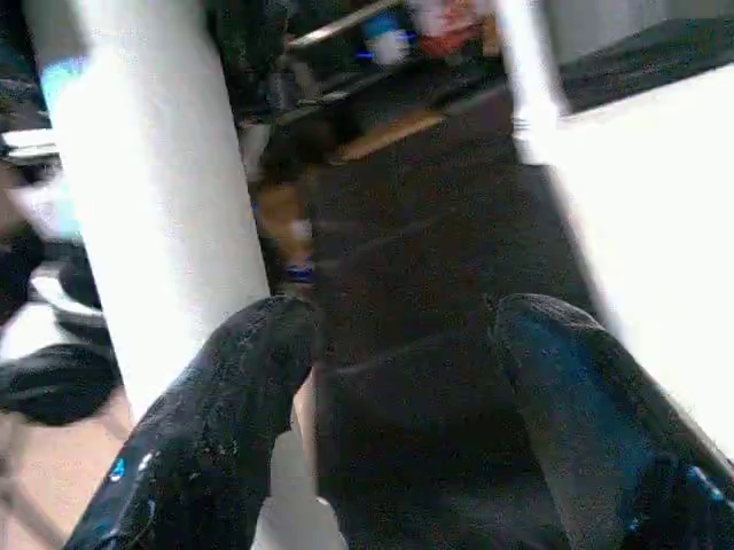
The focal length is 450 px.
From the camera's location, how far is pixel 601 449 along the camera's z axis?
69 mm

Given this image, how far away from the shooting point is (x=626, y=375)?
7.1 centimetres

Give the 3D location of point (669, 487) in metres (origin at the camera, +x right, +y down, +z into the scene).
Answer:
(0.040, 0.027, 0.059)

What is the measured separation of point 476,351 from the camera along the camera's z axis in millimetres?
310

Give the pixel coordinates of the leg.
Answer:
(148, 218)

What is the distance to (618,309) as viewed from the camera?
28.9cm

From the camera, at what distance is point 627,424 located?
0.214 feet

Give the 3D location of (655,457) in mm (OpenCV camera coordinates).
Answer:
(39, 24, 61)

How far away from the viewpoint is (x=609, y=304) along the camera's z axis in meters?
0.297

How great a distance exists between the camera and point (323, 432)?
0.300 meters

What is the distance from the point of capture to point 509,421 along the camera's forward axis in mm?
257
